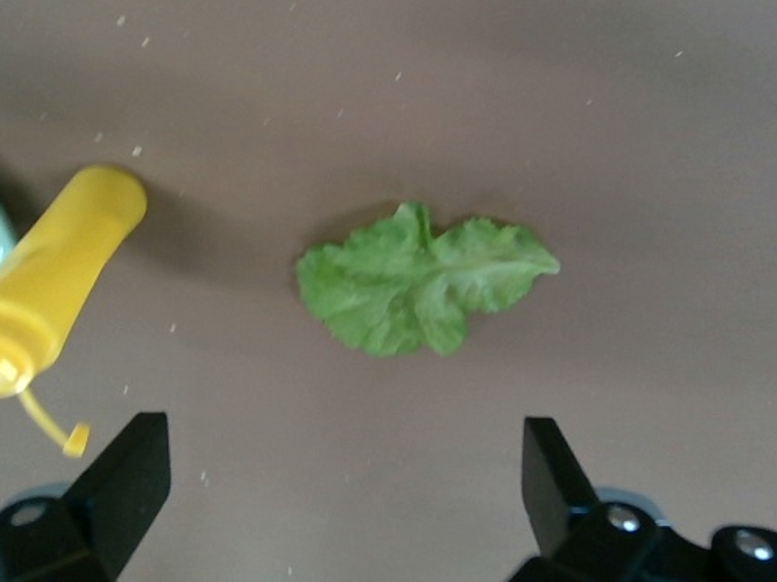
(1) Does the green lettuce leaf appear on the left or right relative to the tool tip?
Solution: Right
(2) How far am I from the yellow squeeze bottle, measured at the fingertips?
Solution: 0.172m
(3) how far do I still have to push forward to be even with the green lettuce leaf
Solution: 0.241m
